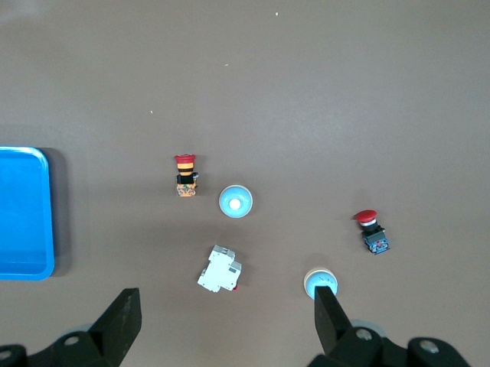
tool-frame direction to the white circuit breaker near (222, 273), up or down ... Down.
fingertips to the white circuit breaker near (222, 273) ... 41.1 centimetres.
